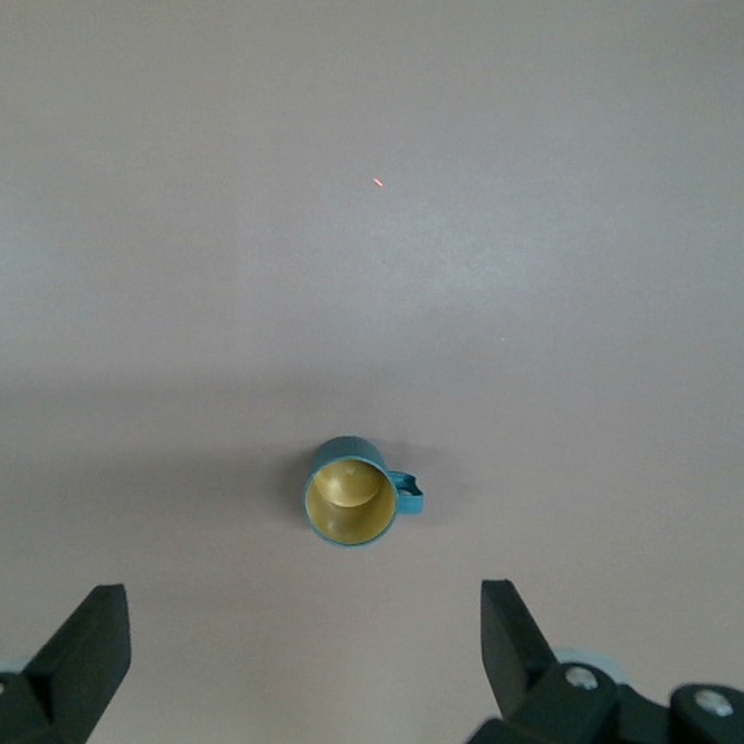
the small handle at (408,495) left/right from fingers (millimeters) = right by 73
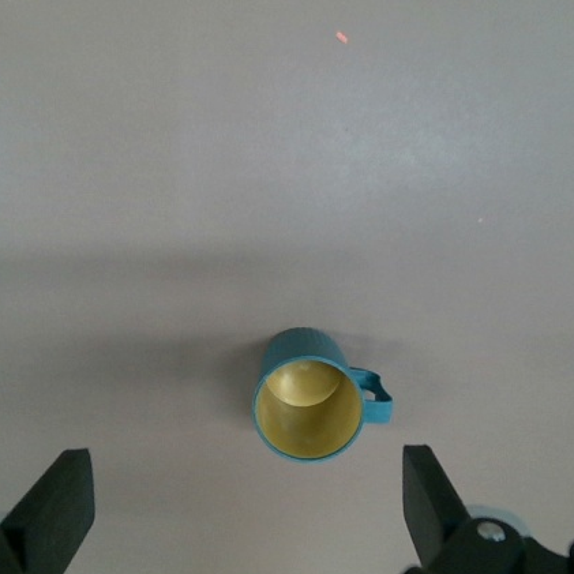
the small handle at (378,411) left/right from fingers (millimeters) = right by 86
